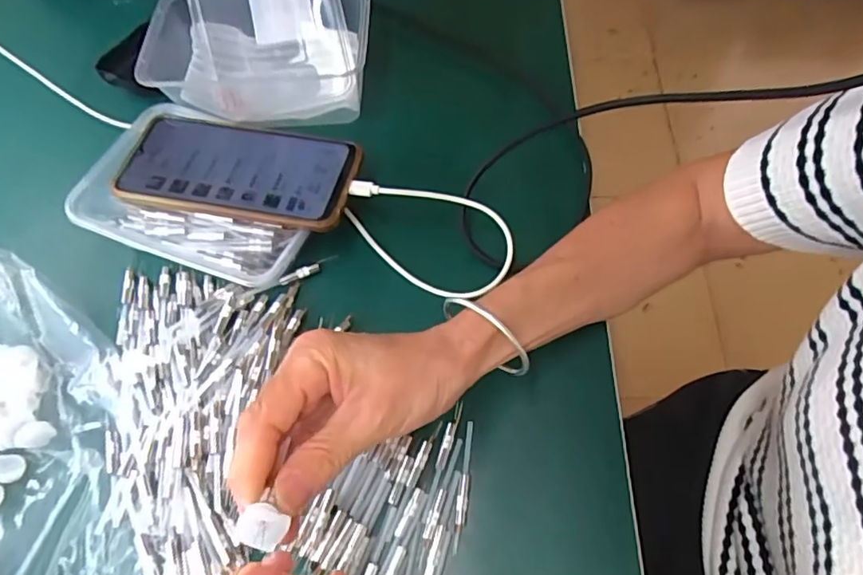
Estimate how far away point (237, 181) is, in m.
0.399
